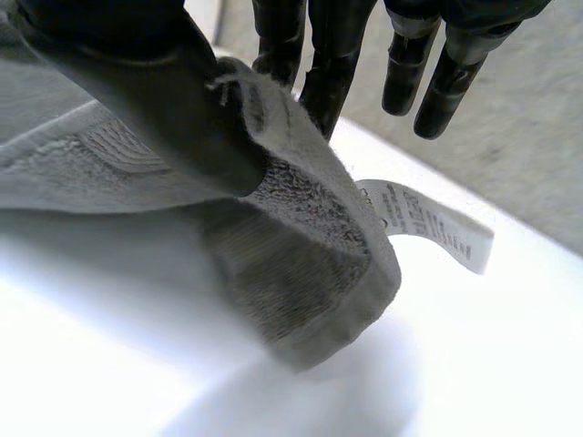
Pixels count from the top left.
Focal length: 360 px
Of pixel <567, 185> and pixel <462, 180>, the one with the larger depth is pixel <462, 180>.
Of pixel <569, 341> and pixel <499, 152>, the more remote from the camera is pixel <499, 152>.
Measured from the camera, pixel <523, 200> is 58cm away.
The picture puts pixel <497, 209> at a depth of 60cm.
The z-distance from the camera to pixel <484, 96> is 59cm.
Taking depth into account, pixel <523, 200> and pixel <499, 152> are 9cm apart.
The segment joining pixel <462, 180> and pixel <569, 341> has a length of 32cm.
